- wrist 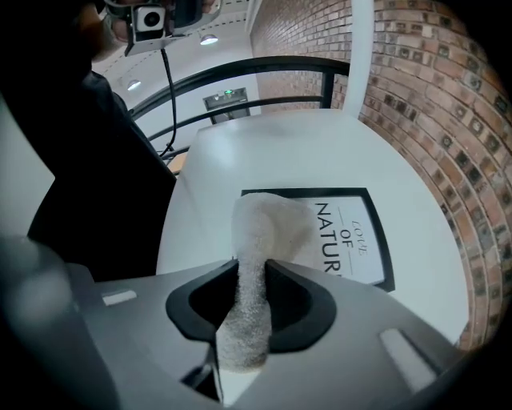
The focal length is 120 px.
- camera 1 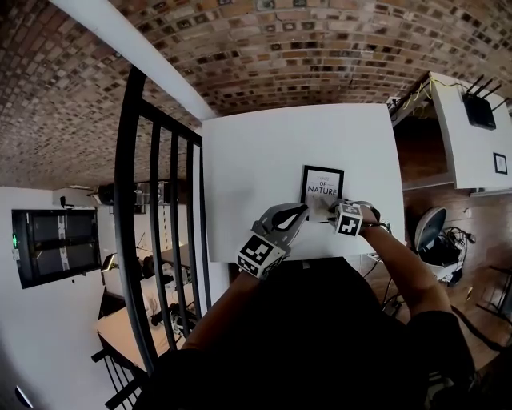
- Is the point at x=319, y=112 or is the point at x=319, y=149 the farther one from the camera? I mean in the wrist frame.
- the point at x=319, y=112
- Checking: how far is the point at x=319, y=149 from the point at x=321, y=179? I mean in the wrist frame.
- roughly 88 mm
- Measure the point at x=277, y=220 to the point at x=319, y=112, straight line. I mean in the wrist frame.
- roughly 448 mm
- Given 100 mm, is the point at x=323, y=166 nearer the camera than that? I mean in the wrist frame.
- no
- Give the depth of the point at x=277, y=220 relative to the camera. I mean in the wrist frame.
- roughly 128 mm
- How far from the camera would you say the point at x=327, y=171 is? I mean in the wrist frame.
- roughly 186 mm
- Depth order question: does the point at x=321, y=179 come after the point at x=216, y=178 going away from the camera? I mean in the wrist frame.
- no
